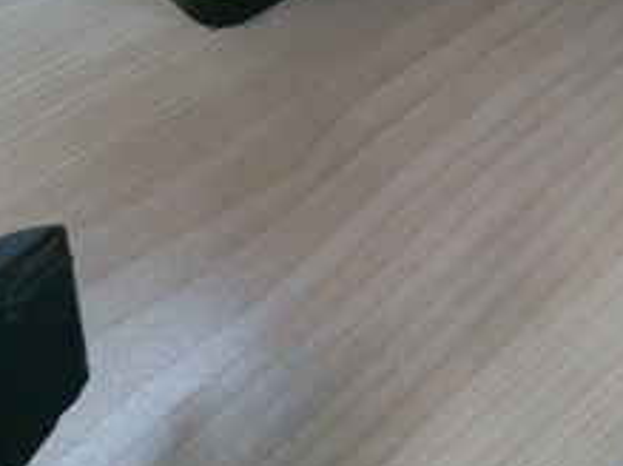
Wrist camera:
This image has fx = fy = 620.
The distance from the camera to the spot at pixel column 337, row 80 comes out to 17.1 cm.
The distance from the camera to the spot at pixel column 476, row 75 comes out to 17.2 cm.
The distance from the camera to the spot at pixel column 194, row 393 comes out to 13.3 cm.
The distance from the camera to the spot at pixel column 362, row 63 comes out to 17.3 cm.
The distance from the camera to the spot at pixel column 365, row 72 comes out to 17.2 cm.
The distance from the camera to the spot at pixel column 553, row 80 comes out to 17.2 cm.
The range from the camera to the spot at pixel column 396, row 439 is 13.0 cm.
